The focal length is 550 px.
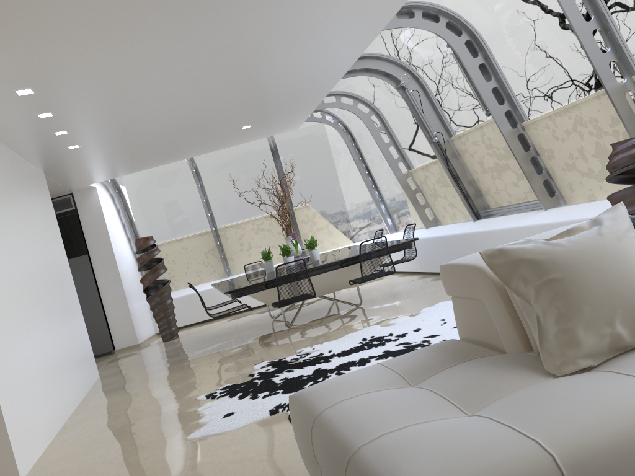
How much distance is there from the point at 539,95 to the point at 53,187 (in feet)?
23.5

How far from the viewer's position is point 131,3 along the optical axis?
140 inches

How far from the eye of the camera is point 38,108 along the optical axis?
16.5ft

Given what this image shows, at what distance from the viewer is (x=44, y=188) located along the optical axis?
7.30 meters

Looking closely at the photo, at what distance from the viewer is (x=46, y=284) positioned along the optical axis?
6.04 meters

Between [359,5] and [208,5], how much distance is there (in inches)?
54.4

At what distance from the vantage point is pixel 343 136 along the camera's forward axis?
1030 cm

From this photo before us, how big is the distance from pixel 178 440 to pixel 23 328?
1968 millimetres

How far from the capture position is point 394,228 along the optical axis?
11078mm

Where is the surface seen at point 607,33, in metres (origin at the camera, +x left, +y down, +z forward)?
(-2.43, -1.72, 4.62)

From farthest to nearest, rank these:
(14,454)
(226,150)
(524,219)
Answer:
(226,150) > (524,219) > (14,454)

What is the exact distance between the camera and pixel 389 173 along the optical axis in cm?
997

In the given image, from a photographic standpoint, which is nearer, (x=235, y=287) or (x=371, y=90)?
(x=235, y=287)

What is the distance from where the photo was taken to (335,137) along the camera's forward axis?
1051 cm

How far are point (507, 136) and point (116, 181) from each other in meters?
7.23

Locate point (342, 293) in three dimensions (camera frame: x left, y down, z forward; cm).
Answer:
(-44, 96, 955)

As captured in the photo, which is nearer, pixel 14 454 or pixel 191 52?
pixel 14 454

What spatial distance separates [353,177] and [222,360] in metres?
5.44

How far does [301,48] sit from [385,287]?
4.56m

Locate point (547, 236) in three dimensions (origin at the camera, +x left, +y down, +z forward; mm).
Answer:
(-1130, -8, 2705)

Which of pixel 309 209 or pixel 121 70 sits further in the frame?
pixel 309 209

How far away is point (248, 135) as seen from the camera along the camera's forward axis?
868 centimetres

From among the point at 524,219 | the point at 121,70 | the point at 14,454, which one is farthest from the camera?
the point at 524,219
